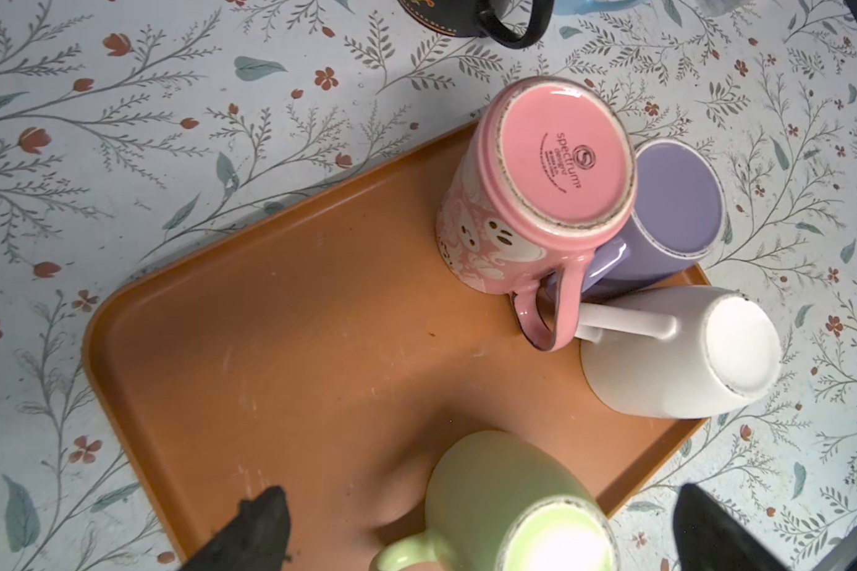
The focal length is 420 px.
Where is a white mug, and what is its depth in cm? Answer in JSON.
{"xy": [682, 350], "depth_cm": 22.4}
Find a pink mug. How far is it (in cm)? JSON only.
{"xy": [555, 183], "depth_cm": 19.9}
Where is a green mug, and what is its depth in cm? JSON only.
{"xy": [503, 516], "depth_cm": 17.7}
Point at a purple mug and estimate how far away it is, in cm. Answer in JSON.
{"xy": [673, 201], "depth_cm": 25.2}
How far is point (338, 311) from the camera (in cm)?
26.7
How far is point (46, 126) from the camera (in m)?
0.248
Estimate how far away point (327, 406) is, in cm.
25.4
